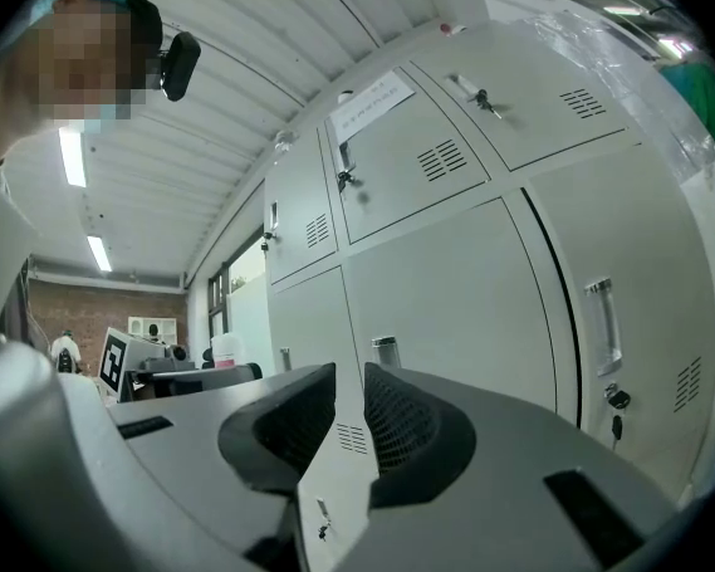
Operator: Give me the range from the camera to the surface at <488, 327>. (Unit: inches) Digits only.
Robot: 8.5
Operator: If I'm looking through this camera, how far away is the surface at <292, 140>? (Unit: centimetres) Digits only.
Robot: 64.5
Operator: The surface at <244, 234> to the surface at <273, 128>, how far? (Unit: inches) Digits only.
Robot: 56.0
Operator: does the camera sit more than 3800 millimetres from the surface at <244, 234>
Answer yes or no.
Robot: No.
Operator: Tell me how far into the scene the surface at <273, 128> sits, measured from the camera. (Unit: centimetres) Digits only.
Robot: 125.9
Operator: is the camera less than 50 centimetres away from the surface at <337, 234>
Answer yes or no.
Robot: Yes.
